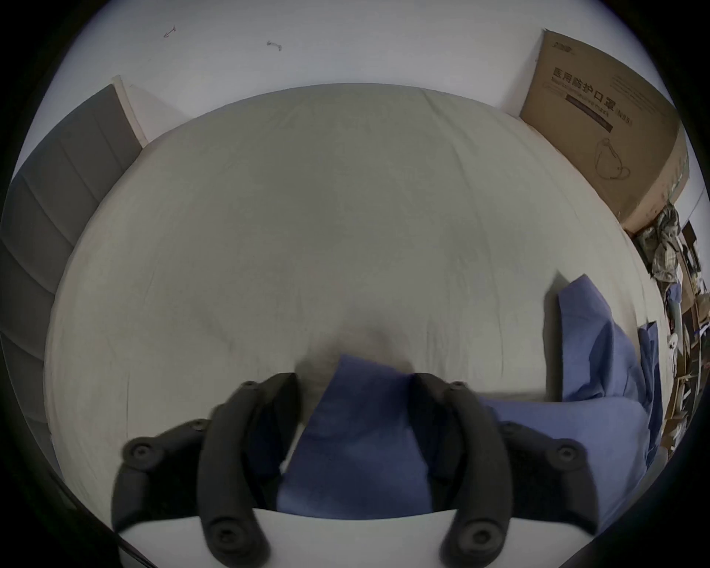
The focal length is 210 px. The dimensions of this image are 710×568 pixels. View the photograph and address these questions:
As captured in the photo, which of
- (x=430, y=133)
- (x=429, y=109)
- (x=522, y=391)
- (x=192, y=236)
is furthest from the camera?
(x=429, y=109)

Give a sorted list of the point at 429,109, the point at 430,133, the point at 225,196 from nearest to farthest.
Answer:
the point at 225,196
the point at 430,133
the point at 429,109

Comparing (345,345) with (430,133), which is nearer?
(345,345)

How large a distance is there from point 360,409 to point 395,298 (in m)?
0.068

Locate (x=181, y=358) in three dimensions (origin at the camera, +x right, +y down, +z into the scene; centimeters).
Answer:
(-11.7, 5.0, 10.3)

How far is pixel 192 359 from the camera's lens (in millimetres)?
104

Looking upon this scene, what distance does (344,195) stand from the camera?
0.550ft

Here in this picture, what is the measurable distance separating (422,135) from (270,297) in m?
0.286

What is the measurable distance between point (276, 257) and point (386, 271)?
7.6 centimetres

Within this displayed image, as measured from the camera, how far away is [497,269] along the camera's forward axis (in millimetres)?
137

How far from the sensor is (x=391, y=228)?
0.496ft

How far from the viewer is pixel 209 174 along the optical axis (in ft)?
0.647

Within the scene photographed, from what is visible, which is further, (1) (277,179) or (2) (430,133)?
(2) (430,133)

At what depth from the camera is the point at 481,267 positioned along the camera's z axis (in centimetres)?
13.7

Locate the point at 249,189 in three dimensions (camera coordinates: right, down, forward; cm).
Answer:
(-10.4, -9.4, 17.5)

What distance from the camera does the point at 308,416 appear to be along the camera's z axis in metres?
0.101

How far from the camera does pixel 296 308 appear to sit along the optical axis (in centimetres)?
12.2

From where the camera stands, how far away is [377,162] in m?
0.194

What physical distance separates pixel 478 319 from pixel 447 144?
0.248m

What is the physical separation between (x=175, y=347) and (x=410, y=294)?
0.539 feet

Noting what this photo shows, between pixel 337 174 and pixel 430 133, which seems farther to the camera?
pixel 430 133

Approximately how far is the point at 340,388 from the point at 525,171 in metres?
0.376

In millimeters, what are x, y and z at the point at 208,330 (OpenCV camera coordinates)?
(-96, 30, 113)
